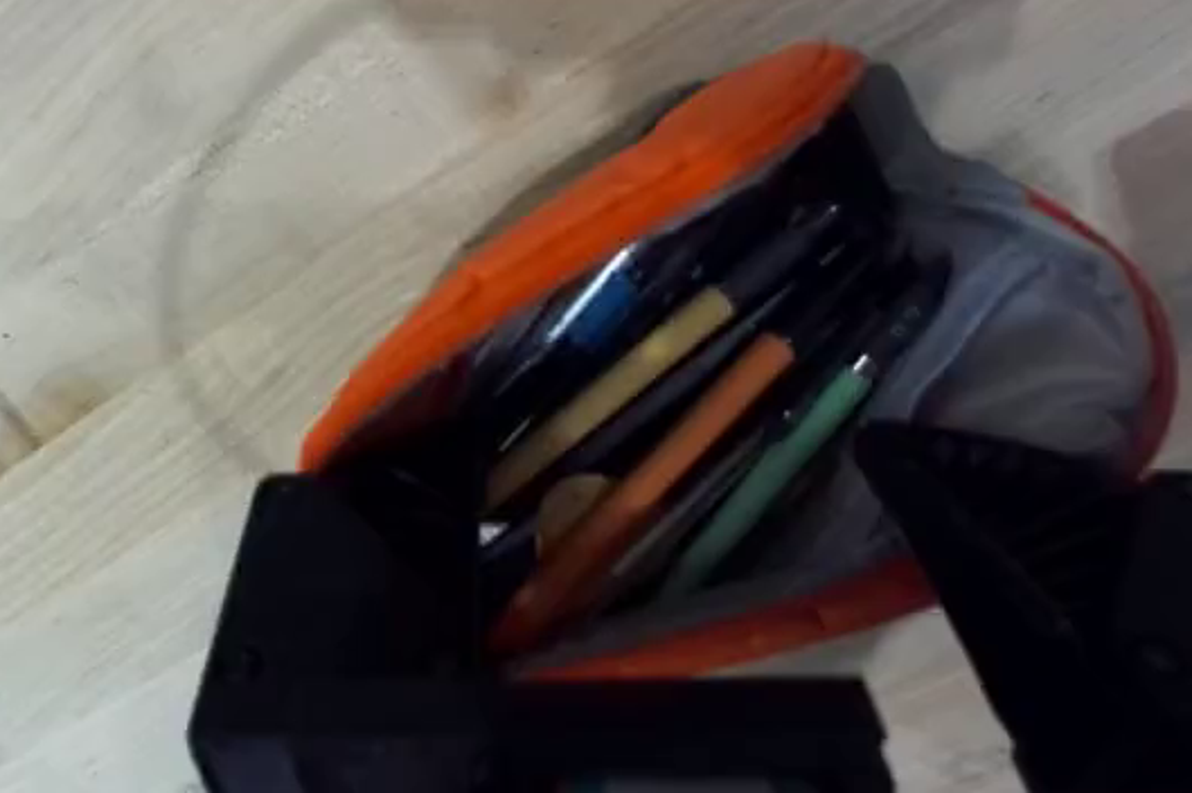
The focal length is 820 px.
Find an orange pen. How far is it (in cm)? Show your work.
Pixel: (555, 593)
Edges: (500, 652), (868, 253)
Apparent span = √((868 − 500)² + (652 − 253)²) = 543 px
Actual span ≈ 14.0 cm
Depth = focal length × actual span ÷ apparent span = 820 × 14.0 ÷ 543 = 21.1 cm
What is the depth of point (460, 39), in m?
0.232
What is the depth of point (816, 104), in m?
0.171
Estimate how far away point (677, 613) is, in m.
0.216
